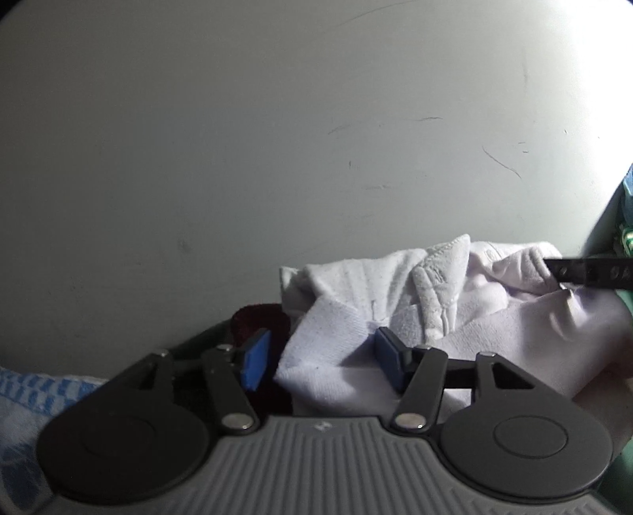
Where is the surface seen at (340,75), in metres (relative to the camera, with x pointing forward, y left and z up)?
(0.169, -0.009, 0.125)

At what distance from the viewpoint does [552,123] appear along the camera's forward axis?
0.207 metres

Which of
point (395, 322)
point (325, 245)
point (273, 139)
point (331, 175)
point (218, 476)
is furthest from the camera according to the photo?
point (325, 245)

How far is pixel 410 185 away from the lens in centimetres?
22.4

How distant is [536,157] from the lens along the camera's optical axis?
22.7 cm

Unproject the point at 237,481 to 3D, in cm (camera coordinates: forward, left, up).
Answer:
(4.1, 1.6, -4.0)

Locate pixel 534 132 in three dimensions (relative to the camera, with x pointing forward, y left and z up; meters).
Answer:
(0.211, -0.200, 0.126)

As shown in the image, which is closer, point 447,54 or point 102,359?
point 447,54

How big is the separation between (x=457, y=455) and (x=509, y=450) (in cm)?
1.2

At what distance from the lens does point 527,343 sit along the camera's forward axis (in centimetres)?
12.6

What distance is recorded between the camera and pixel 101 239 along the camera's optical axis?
0.642ft

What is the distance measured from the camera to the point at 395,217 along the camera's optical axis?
0.781ft

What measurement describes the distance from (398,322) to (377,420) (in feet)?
0.296

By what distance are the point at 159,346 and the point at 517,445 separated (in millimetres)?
319

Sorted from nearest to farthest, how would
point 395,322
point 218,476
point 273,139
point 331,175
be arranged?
point 218,476
point 395,322
point 273,139
point 331,175

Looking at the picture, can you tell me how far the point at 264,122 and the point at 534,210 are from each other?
28.7 cm

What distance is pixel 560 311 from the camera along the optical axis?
5.08 inches

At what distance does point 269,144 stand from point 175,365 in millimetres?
156

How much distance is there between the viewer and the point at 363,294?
0.490 feet

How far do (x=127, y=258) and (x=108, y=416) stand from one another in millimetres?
204

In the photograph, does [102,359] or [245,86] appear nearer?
[245,86]

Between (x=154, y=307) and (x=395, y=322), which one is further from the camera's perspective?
(x=154, y=307)

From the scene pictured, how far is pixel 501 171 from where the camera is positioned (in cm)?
23.0
